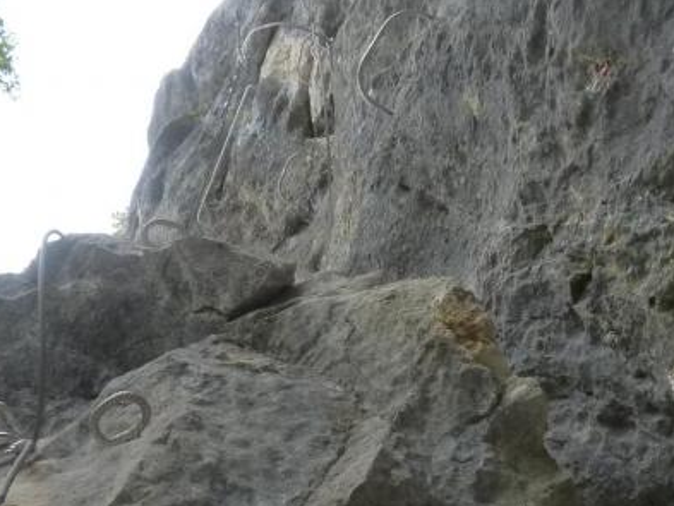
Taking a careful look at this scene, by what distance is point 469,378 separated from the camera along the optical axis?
3.98m

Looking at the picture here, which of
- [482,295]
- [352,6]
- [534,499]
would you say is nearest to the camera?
[534,499]

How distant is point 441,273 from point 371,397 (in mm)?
1103

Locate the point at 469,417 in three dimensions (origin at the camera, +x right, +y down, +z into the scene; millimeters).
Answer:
(373, 466, 3905)

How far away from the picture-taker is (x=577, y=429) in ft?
14.0

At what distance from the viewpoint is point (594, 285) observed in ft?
14.4

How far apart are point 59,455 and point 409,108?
2.16m

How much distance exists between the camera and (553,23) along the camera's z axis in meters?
4.84

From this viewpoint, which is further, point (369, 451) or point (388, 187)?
point (388, 187)

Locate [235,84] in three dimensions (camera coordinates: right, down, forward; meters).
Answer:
(-0.58, -0.97, 7.96)

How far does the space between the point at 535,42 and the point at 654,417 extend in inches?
59.4

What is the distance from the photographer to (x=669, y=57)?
4365mm

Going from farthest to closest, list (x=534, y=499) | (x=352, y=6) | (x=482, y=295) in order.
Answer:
1. (x=352, y=6)
2. (x=482, y=295)
3. (x=534, y=499)

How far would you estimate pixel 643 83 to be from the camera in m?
4.45

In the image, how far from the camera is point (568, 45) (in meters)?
4.74

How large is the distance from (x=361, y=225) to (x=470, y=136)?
25.1 inches

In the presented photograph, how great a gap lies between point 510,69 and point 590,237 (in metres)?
0.88

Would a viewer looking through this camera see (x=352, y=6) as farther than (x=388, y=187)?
Yes

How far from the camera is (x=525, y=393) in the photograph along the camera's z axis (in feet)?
12.9

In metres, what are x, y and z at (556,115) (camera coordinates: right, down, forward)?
(0.75, -0.47, 4.75)

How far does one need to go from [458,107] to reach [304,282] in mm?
898

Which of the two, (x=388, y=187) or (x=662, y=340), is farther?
(x=388, y=187)

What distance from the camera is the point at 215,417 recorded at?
4.03 metres
